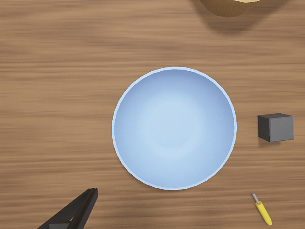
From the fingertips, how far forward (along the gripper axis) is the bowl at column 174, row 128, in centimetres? Along the tool axis, the bowl at column 174, row 128 sits beyond the tool tip by 19.8 cm.
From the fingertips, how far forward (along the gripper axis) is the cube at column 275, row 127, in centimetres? Along the tool axis, the cube at column 275, row 127 sits beyond the tool tip by 17.5 cm.
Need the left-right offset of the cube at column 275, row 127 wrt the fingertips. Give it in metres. The left-right offset of the cube at column 275, row 127 with respect to the end effector is 0.135 m to the right.
